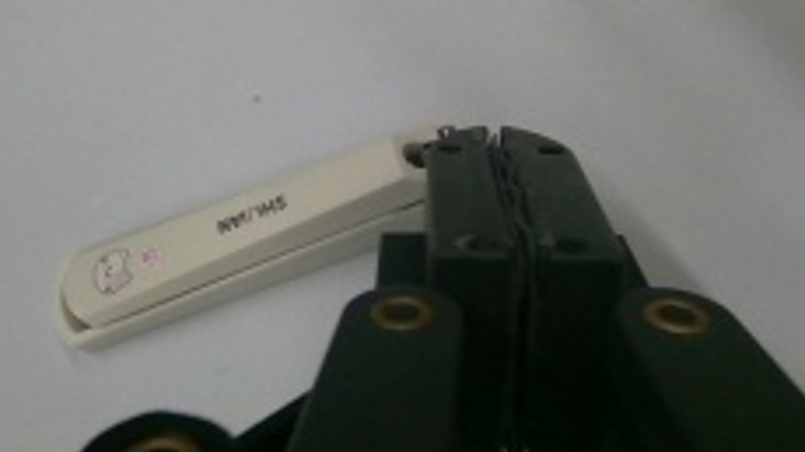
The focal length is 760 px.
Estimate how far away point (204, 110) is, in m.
0.142
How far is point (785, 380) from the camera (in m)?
0.061
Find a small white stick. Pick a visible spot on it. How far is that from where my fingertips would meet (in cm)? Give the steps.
Where the fingertips would meet: pixel (475, 177), depth ≈ 11.2 cm
Small white stick: pixel (239, 240), depth ≈ 12.7 cm
Ahead = object depth - fingertip depth = 12.7 - 11.2 = 1.5 cm
Right of the fingertips ≈ -3.8 cm
Down from the fingertips ≈ 1.1 cm
Total distance = √(ahead² + right² + down²) = √(1.5² + (-3.8)² + 1.1²) = 4.2 cm
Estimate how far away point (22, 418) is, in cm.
12.2
